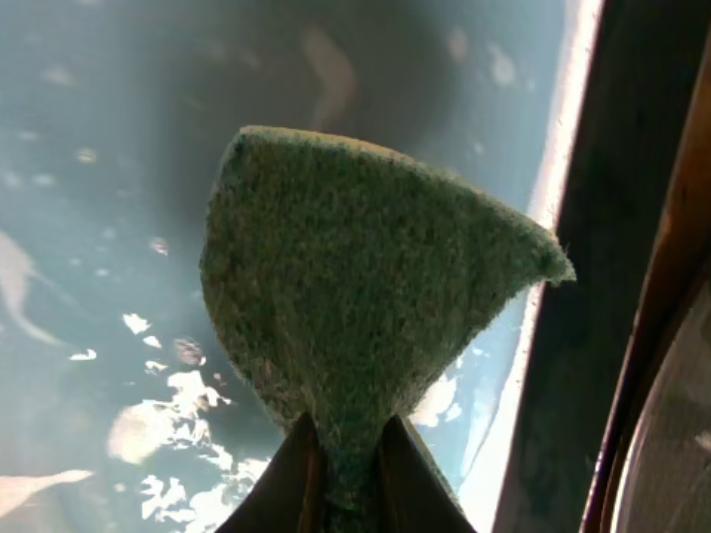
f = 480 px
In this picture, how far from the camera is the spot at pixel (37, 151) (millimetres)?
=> 123
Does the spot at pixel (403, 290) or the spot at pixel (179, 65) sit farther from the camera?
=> spot at pixel (179, 65)
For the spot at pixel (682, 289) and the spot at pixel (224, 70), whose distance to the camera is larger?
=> spot at pixel (682, 289)
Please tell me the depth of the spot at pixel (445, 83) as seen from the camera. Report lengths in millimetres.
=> 137
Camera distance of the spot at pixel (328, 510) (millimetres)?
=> 80
